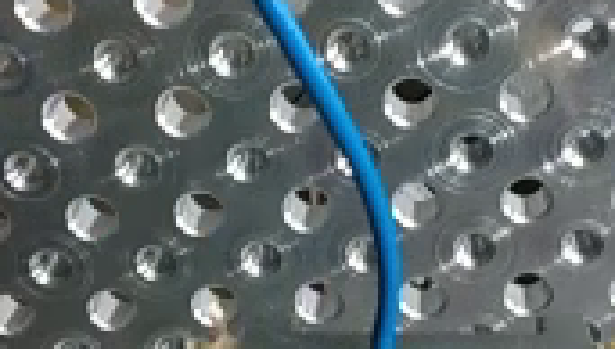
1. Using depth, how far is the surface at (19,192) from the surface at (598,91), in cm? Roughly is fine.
11
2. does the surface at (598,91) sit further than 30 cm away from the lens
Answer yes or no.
No
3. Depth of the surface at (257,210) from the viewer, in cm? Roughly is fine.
20
